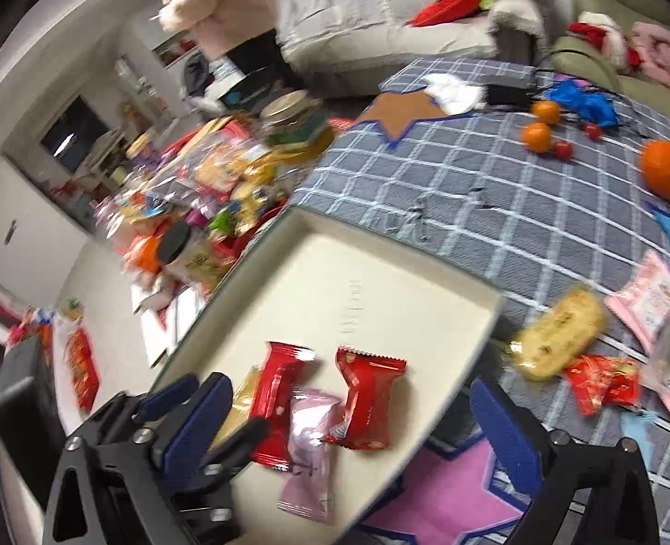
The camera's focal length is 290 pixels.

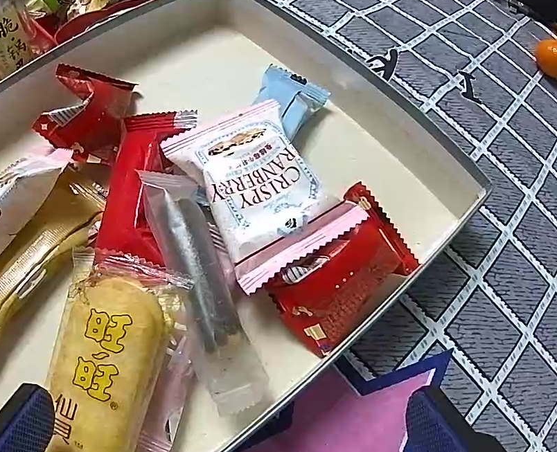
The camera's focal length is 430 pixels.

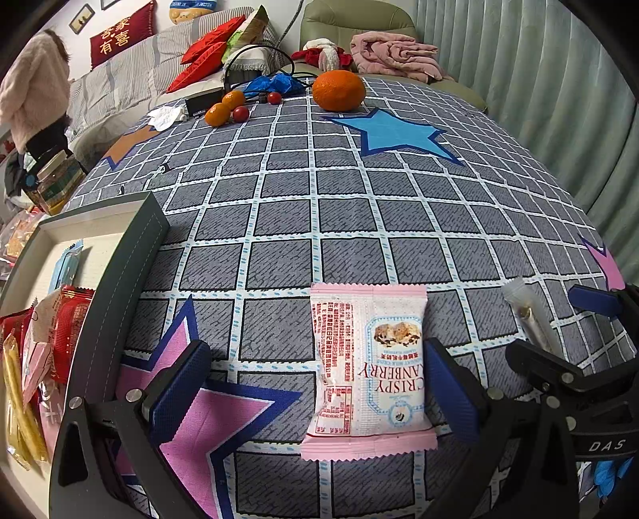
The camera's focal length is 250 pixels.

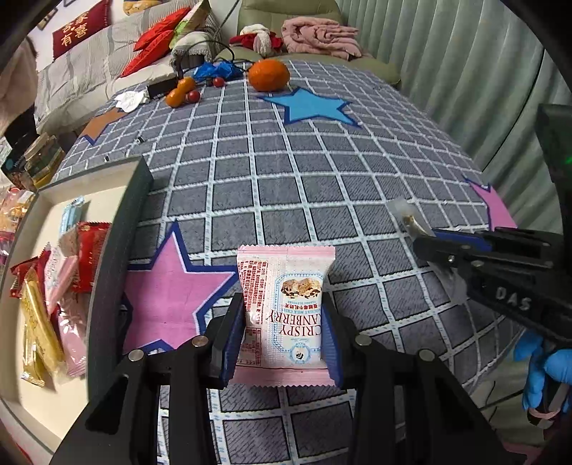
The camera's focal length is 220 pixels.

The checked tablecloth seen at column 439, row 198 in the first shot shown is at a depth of 248 mm.
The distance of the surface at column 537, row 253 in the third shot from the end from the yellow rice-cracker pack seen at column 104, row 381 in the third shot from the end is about 228 mm.
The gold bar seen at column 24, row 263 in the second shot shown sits 156 mm from the camera.
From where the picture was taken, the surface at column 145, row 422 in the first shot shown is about 139 mm away.
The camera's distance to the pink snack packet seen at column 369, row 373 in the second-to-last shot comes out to 89 mm.
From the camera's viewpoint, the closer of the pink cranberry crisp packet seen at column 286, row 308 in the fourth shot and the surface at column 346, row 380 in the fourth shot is the surface at column 346, row 380 in the fourth shot.
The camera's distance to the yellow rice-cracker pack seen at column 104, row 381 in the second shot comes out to 130 mm.
